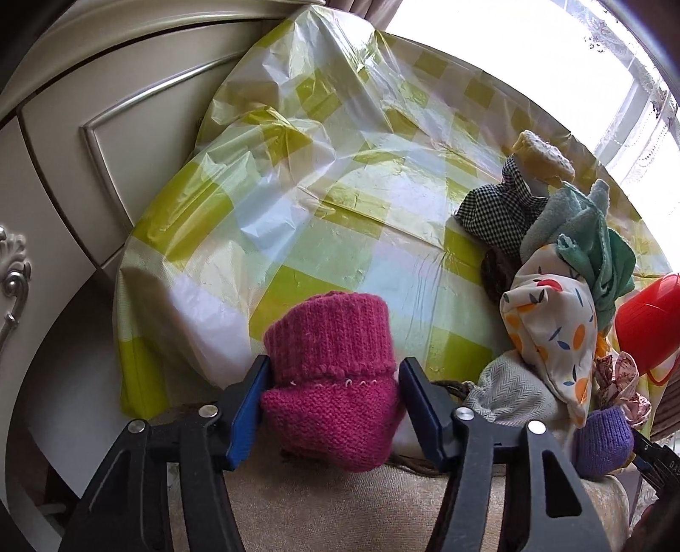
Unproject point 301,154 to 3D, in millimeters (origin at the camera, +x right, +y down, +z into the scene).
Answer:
(-29, -119, 202)

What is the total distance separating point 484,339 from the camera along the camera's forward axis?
174 millimetres

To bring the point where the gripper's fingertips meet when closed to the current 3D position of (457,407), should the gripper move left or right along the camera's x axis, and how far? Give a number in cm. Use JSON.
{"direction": "right", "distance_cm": 4.1}

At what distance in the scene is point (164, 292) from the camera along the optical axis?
0.340 ft

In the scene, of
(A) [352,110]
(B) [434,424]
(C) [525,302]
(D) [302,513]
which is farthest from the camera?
(A) [352,110]

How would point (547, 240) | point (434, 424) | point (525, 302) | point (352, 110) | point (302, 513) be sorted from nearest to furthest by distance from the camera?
point (434, 424) → point (302, 513) → point (525, 302) → point (547, 240) → point (352, 110)

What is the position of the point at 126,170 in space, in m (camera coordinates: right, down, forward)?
(-0.149, -0.088, 0.127)

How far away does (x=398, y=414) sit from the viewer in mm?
97

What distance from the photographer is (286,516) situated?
94 mm

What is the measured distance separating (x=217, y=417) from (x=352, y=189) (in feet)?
0.720

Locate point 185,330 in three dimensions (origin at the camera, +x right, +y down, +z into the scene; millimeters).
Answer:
(-71, 18, 109)

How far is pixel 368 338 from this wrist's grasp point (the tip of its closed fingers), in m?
0.039

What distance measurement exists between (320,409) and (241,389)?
3.0cm

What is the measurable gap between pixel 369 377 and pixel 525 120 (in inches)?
23.47

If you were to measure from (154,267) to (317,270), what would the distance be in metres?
0.106

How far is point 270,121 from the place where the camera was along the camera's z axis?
0.159 meters

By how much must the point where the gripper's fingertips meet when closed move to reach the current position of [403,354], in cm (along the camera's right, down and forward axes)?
(4.3, 0.4, 2.7)

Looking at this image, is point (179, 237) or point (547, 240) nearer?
point (179, 237)

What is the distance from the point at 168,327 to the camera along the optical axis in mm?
110

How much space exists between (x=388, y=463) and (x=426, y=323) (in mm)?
96

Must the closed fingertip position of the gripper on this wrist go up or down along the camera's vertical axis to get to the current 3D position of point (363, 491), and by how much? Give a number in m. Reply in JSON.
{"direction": "down", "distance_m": 0.068}

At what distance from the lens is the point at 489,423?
64 mm

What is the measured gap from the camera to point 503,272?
0.585 feet

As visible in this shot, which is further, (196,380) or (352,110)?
(352,110)

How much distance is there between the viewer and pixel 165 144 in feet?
0.483

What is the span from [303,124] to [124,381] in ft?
0.839

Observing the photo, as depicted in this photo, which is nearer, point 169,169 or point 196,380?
point 196,380
